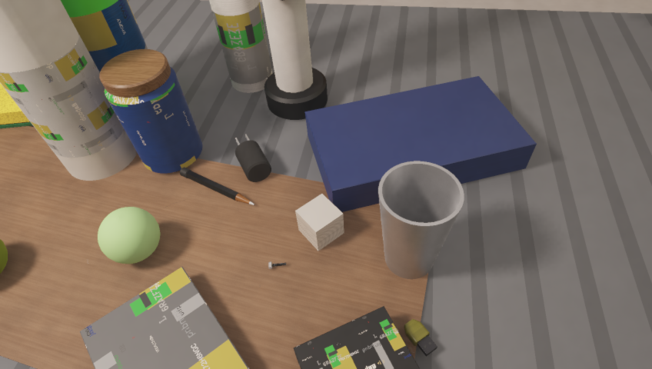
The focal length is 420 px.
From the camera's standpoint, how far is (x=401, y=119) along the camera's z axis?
494mm

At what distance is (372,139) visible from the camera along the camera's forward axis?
47.5cm

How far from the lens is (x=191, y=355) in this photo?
348 millimetres

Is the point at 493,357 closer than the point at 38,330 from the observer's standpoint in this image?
Yes

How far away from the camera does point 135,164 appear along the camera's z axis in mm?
529

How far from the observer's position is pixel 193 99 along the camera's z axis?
2.012 ft

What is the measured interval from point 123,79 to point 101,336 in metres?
0.244

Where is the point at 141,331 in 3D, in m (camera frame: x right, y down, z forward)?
(-0.159, 0.127, 0.364)

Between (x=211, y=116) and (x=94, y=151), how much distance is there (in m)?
0.157

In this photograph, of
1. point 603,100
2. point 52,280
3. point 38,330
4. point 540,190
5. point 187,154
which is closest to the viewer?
point 38,330

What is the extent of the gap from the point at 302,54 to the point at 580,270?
0.381 meters

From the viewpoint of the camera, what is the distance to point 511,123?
0.479 m

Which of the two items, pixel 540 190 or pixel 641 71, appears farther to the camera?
pixel 641 71

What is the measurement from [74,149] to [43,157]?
11.0 centimetres

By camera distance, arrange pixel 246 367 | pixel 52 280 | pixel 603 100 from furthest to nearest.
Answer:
pixel 603 100, pixel 52 280, pixel 246 367

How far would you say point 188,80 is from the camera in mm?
645

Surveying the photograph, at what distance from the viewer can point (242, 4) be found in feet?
1.707

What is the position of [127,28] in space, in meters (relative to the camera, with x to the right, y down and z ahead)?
(-0.241, -0.188, 0.511)

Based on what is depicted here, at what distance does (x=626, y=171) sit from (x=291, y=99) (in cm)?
40.3

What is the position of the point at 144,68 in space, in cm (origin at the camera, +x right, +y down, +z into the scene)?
(-18.7, -11.9, 43.4)

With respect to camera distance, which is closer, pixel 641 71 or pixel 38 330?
pixel 38 330

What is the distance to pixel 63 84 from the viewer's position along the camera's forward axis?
423 mm

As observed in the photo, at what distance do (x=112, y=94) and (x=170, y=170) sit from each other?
0.365ft
